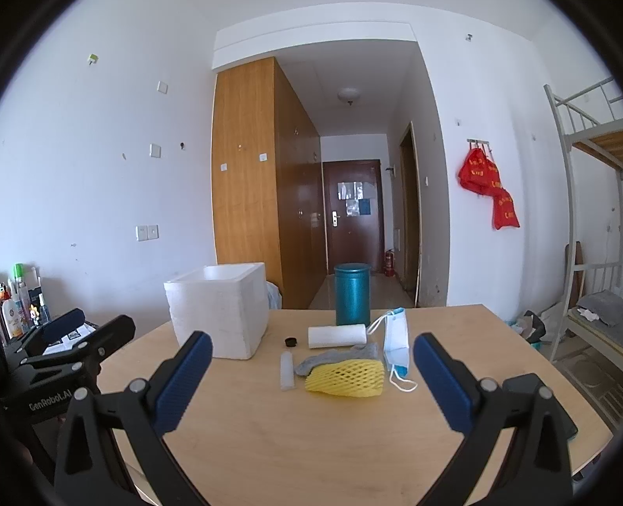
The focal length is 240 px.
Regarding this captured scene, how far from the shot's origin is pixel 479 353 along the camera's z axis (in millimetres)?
349

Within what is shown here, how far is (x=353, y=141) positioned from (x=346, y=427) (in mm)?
4390

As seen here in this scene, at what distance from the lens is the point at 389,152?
3.747 m

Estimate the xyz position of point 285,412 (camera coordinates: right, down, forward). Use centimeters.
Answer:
(-3.7, 21.9, 27.7)

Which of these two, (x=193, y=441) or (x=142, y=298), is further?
(x=142, y=298)

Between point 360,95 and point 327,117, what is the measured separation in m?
0.807

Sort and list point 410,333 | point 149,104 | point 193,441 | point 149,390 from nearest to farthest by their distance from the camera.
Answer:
point 149,390 < point 193,441 < point 410,333 < point 149,104

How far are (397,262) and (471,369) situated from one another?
3501mm

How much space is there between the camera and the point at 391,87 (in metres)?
2.168

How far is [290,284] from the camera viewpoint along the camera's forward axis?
2.087 m

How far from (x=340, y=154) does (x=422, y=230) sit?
2.469 m

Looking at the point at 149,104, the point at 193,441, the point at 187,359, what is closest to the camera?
the point at 187,359

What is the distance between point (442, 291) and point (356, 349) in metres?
1.523

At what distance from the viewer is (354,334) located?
44.9 cm

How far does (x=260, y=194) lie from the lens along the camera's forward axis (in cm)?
180.7

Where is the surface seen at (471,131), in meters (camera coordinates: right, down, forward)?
(1.171, -0.913, 1.318)

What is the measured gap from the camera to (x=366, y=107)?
2.783 meters

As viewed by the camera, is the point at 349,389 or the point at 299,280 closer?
the point at 349,389

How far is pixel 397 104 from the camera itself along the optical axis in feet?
8.420

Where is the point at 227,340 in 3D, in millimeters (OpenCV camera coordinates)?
(-158, 162, 412)

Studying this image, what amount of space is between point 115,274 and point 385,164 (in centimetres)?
411.4

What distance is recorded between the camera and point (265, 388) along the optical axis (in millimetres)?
334

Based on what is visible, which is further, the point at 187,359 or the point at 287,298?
the point at 287,298
